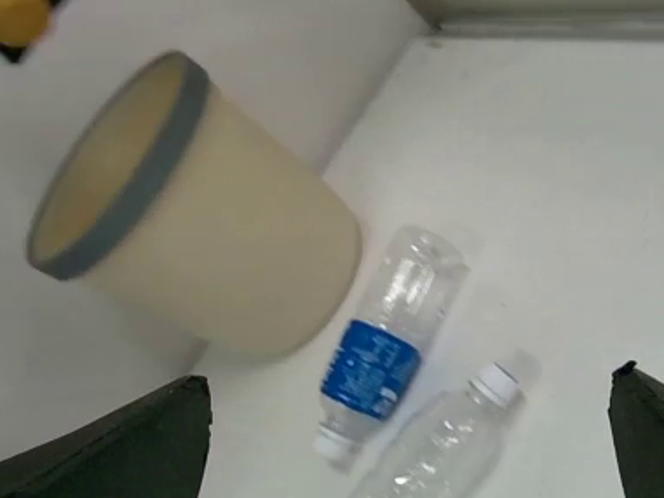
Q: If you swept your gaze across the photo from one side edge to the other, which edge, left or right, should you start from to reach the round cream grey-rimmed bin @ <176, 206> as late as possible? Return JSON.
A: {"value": "right"}
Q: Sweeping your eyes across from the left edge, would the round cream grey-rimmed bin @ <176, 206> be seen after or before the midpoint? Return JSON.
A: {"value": "before"}
